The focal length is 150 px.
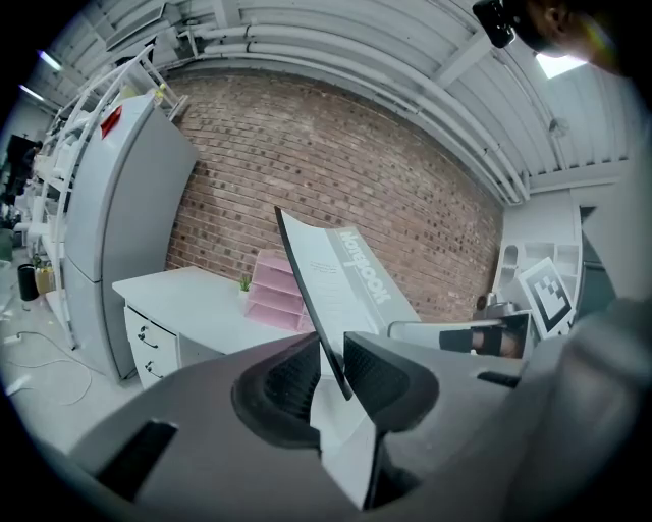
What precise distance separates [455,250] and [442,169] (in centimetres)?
79.0

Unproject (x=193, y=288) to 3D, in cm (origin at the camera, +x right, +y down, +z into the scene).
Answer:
(-64.7, 14.4, 59.5)

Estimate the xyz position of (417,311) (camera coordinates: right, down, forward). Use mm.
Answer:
(783, 467, 1193)

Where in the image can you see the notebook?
[336, 285]

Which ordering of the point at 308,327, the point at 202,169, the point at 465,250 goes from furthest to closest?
the point at 465,250
the point at 202,169
the point at 308,327

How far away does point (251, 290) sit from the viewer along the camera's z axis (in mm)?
557

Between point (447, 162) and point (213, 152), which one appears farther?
point (447, 162)

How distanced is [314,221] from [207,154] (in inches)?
35.99

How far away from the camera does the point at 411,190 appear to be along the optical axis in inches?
42.91

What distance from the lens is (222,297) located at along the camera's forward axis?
0.65 m

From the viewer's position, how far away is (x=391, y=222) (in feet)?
3.53

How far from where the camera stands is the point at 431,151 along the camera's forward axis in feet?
3.65

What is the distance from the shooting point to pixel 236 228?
2.891 feet

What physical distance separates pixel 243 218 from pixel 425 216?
53.80 inches

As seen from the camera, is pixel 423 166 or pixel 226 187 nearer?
pixel 226 187

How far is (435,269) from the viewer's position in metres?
1.20

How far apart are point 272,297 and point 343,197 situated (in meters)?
0.77

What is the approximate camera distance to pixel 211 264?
0.86 m
